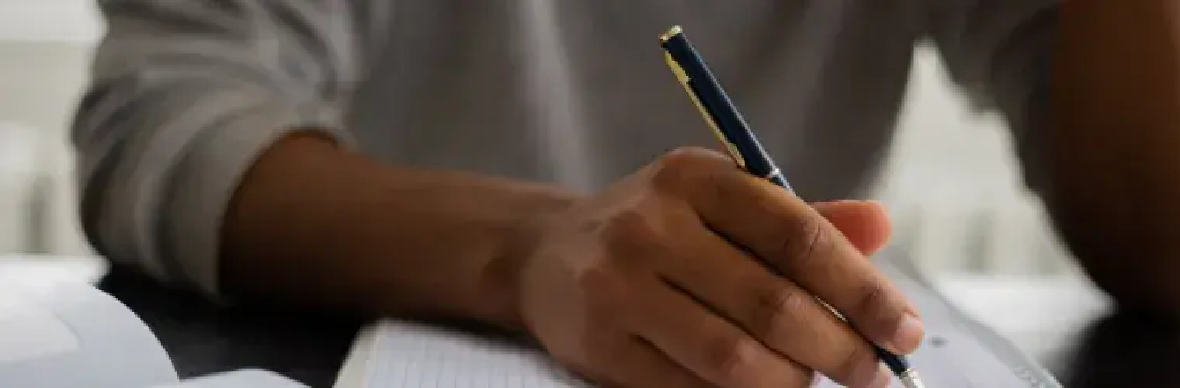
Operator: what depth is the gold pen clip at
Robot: Its depth is about 67.5 centimetres.
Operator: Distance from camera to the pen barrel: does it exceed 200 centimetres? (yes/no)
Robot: no
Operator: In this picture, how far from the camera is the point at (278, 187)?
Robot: Depth: 83.1 centimetres.
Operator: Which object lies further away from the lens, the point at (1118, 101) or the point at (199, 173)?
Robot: The point at (1118, 101) is the more distant one.
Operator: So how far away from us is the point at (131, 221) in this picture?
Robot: The point at (131, 221) sits about 85.2 centimetres away.
